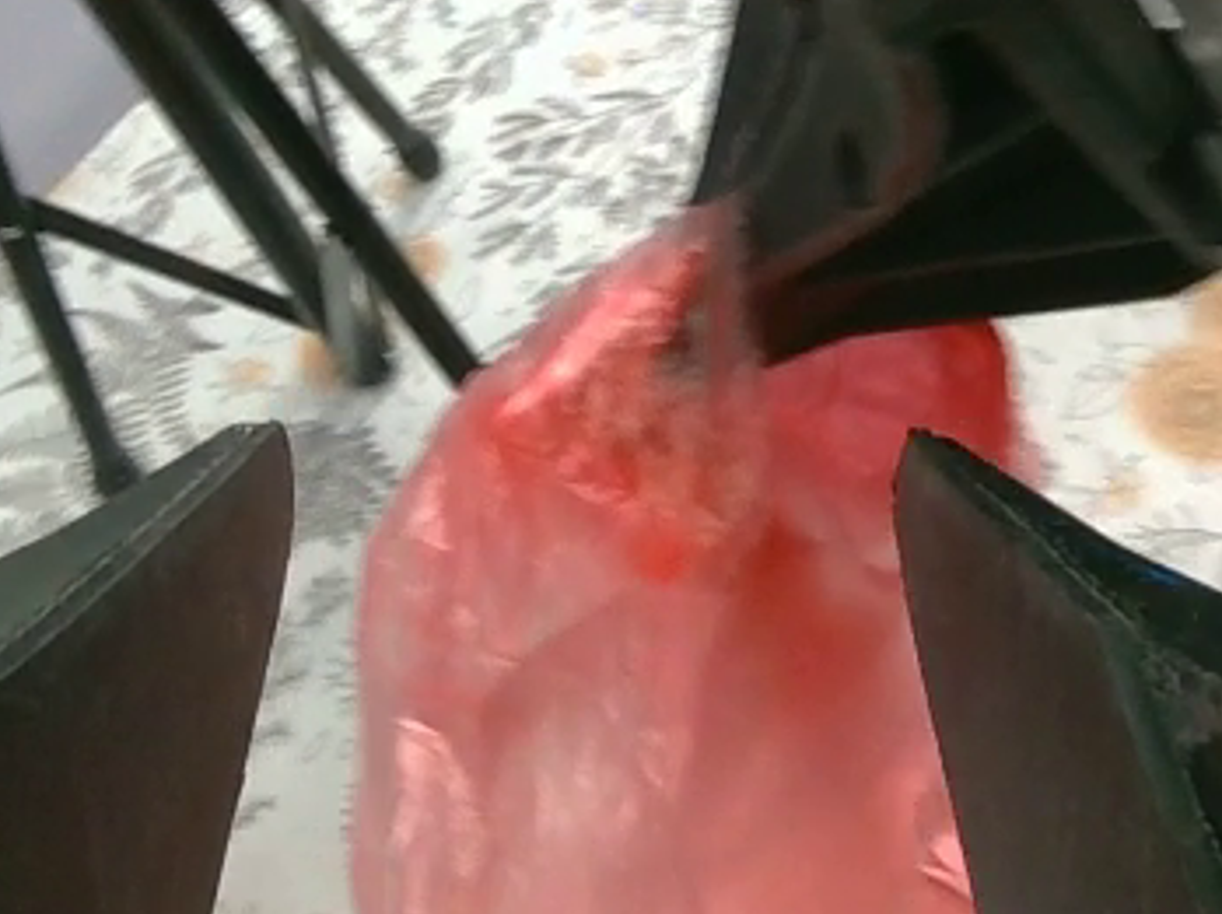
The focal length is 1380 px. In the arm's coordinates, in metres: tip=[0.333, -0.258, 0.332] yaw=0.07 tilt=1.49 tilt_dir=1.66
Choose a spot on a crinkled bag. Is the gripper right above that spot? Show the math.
Crinkled bag: at (646, 548)
Spot straight below the gripper: (615, 515)
Offset right in the image ~ 0.004 m
Offset up in the image ~ -0.004 m
Image right, in the arm's axes = (cos(yaw), sin(yaw)) = (cos(0.07), sin(0.07)) = (0.998, 0.070)
Image up, in the arm's axes = (-sin(yaw), cos(yaw)) = (-0.070, 0.998)
Move = offset right * image right + offset up * image up = 0.004 * (0.998, 0.070) + (-0.004) * (-0.070, 0.998) = (0.004, -0.004) m
Goal = tip + move = (0.333, -0.258) + (0.004, -0.004) = (0.337, -0.262) m
Distance to move = sqrt(0.004**2 + (-0.004)**2) = 0.006 m
Lined up (within 0.02 m)? 0.006 < 0.02, so yes
